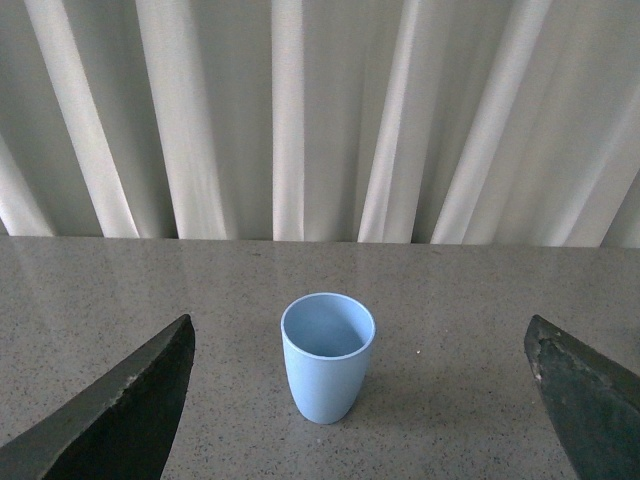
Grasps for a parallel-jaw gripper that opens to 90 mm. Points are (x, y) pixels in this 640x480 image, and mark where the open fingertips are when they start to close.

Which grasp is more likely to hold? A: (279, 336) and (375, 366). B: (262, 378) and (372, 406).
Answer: A

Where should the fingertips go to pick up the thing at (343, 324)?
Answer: [[276, 345], [377, 351]]

